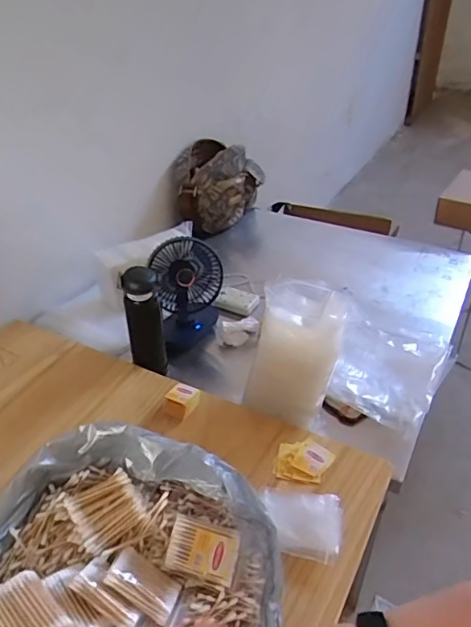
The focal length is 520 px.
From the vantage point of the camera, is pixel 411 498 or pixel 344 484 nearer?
pixel 344 484

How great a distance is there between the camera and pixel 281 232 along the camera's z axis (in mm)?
1590

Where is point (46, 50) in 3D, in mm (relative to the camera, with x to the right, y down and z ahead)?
(-397, -551, 1121)

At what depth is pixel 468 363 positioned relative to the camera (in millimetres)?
1744

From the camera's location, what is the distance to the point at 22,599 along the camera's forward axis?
0.475 meters

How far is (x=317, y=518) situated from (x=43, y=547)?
33.1 centimetres

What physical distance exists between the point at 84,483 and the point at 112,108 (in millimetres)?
942

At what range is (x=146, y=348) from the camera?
98.6 cm

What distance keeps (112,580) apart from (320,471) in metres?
0.344

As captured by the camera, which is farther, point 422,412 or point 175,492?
point 422,412

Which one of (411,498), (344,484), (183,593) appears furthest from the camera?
(411,498)

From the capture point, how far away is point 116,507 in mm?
577

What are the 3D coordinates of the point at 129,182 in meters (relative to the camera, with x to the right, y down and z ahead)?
(-0.289, -0.355, 1.435)

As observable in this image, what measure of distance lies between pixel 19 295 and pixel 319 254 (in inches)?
32.67

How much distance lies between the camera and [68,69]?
45.71 inches

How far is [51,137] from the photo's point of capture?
1343mm

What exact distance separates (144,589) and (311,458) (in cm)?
33.3

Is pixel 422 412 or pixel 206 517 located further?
pixel 422 412

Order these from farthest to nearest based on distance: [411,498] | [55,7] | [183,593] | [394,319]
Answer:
[411,498]
[394,319]
[55,7]
[183,593]

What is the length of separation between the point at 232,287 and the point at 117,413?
19.27 inches

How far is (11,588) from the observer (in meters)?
0.480

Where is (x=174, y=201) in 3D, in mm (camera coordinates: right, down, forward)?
(-171, -316, 1486)

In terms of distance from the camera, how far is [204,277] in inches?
43.39
